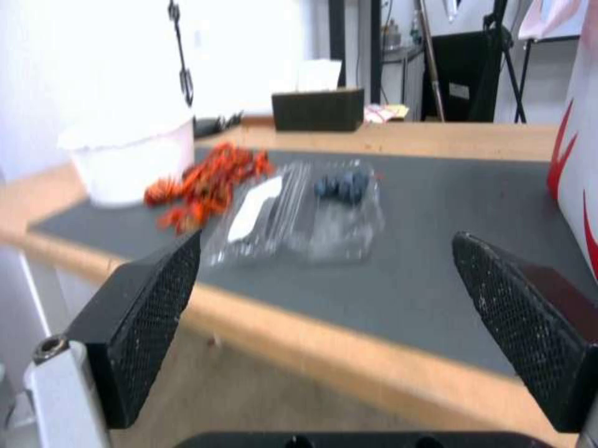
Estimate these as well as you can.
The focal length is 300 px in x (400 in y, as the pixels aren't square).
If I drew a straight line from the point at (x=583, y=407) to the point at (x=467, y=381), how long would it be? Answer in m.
Approximately 0.153m.

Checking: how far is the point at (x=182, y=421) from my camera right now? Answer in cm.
Approximately 110.3cm.

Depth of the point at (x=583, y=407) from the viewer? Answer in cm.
Approximately 7.1cm.

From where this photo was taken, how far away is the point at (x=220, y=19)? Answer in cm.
Approximately 99.0cm.

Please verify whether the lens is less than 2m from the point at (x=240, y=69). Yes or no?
Yes.

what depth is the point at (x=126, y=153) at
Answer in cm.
Approximately 47.1cm.

